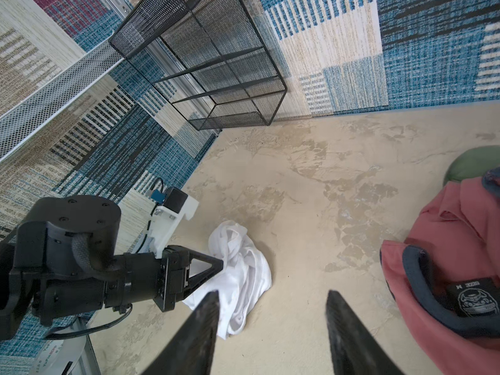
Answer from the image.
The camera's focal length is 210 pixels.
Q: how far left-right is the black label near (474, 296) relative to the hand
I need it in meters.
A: right: 0.183 meters
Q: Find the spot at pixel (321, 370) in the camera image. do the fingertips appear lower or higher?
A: higher
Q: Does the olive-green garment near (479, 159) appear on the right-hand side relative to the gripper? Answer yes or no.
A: yes
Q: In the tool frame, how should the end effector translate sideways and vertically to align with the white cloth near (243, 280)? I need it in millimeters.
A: left: 47 millimeters / down: 213 millimeters
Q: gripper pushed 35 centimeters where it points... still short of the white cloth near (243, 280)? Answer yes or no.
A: no
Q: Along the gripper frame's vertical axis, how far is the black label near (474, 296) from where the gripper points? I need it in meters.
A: down: 0.081 meters
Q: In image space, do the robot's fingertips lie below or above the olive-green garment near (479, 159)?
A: below
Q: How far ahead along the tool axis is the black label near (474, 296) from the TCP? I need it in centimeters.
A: 6.3 centimeters
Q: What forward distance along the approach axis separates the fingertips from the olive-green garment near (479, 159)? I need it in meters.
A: 0.213 meters
